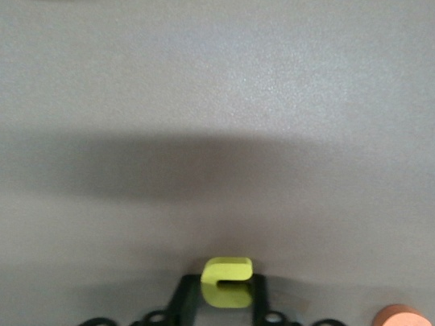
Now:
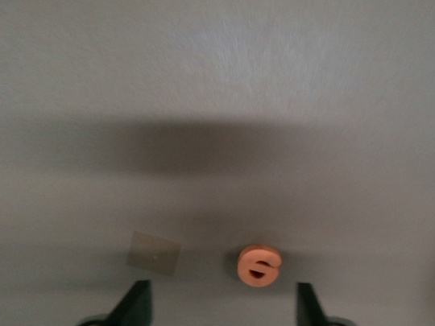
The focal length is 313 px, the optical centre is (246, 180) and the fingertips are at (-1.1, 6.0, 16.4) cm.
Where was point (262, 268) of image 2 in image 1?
out of view
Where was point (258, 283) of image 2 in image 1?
out of view
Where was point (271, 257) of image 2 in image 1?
[420, 323]
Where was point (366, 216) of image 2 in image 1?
out of view
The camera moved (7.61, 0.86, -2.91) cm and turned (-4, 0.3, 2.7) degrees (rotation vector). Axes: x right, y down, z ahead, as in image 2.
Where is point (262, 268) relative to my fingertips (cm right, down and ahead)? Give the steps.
In image 1: out of view, so can't triangulate
Depth by eye ≈ 18.9 cm
Right of the camera = (x - centre x) · depth / focal length = (262 - 246) · 18.9 / 313 = 1.0 cm
Down from the camera = (y - centre y) · depth / focal length = (268 - 180) · 18.9 / 313 = 5.3 cm
From the fingertips = (right, down, depth) - fingertips = (1.0, 5.3, 18.9) - (-1.1, 6.0, 16.4) = (2.1, -0.7, 2.5) cm
Between the fingers? no
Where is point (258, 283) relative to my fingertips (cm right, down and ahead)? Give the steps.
In image 1: out of view, so can't triangulate
Depth by eye ≈ 19.1 cm
Right of the camera = (x - centre x) · depth / focal length = (258 - 246) · 19.1 / 313 = 0.7 cm
Down from the camera = (y - centre y) · depth / focal length = (283 - 180) · 19.1 / 313 = 6.3 cm
From the fingertips = (right, down, depth) - fingertips = (0.7, 6.3, 19.1) - (-1.1, 6.0, 16.4) = (1.8, 0.3, 2.7) cm
Between the fingers? no
